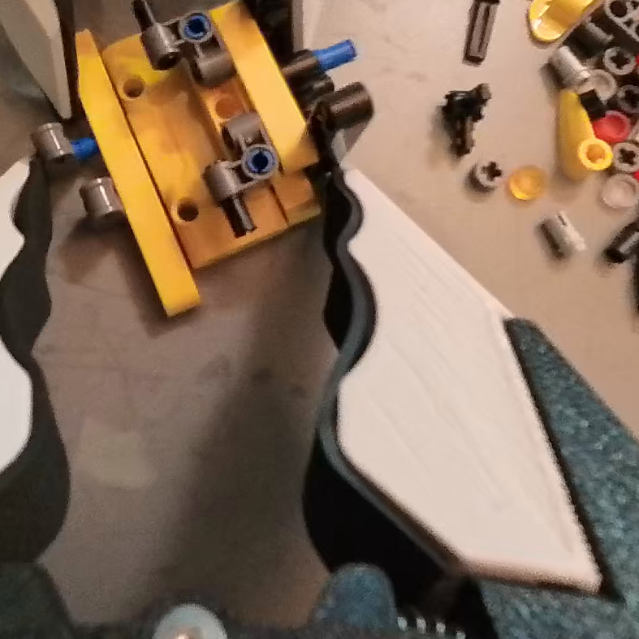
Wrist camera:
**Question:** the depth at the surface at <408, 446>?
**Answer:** About 0.078 m.

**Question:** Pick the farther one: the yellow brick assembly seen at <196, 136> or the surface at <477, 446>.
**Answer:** The yellow brick assembly seen at <196, 136>.

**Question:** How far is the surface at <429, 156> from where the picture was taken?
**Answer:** About 0.161 m.

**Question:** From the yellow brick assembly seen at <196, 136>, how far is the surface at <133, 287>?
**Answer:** About 0.037 m.

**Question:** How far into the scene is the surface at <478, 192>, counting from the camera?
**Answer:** About 0.162 m.

